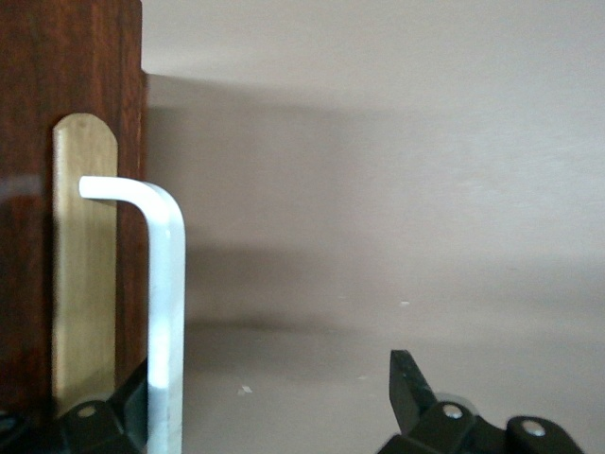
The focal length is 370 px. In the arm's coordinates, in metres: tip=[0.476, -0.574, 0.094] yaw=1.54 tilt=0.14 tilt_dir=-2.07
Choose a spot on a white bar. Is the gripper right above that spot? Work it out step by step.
White bar: at (156, 203)
Where the gripper would land: (309, 313)
Error right in the image ≈ -0.030 m
Error up in the image ≈ 0.072 m
Image right, in the arm's axes = (cos(yaw), sin(yaw)) = (cos(1.54), sin(1.54)) = (0.031, 1.000)
Image up, in the arm's axes = (-sin(yaw), cos(yaw)) = (-1.000, 0.031)
Move = error right * image right + error up * image up = -0.030 * (0.031, 1.000) + 0.072 * (-1.000, 0.031) = (-0.073, -0.028) m
Goal = tip + move = (0.476, -0.574) + (-0.073, -0.028) = (0.403, -0.602) m
Length of the move = sqrt((-0.073)^2 + (-0.028)^2) = 0.078 m
Lined up (within 0.02 m)? 0.078 >= 0.02, so no
